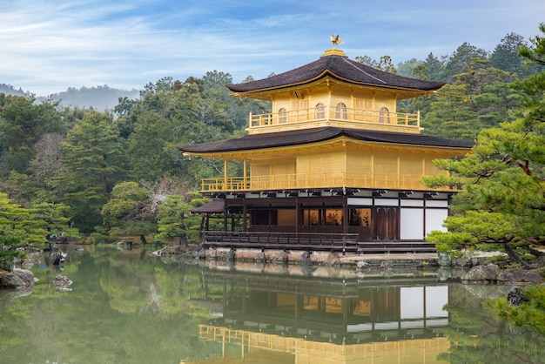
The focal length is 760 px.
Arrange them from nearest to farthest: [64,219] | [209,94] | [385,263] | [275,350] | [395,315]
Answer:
[275,350]
[395,315]
[385,263]
[64,219]
[209,94]

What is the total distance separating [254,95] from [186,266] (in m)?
11.6

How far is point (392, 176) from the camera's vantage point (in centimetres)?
3553

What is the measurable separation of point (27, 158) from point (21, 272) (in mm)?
37775

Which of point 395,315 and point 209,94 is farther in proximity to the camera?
point 209,94

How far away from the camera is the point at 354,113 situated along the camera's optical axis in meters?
38.6

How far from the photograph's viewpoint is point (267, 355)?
1452cm

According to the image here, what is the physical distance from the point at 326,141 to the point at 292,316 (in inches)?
636

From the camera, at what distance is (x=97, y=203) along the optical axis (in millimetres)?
54812

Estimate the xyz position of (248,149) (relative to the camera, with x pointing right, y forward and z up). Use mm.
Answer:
(-1183, 37562, 1613)

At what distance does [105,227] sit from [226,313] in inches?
1401

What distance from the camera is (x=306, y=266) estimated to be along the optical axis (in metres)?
32.2

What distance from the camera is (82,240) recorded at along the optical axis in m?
52.3

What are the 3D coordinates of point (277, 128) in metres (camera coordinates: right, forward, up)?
(0.25, 40.31, 2.84)

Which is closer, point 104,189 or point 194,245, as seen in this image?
point 194,245

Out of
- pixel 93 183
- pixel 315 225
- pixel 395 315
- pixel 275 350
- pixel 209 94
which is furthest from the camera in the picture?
pixel 209 94

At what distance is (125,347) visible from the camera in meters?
14.9

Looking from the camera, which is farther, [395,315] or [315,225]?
[315,225]

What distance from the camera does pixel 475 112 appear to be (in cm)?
5597

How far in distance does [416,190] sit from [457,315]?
17.4 m

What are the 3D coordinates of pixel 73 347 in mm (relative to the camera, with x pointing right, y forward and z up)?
(-3887, 14852, -3223)

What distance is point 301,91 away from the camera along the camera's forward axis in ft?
129

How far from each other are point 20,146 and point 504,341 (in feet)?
173
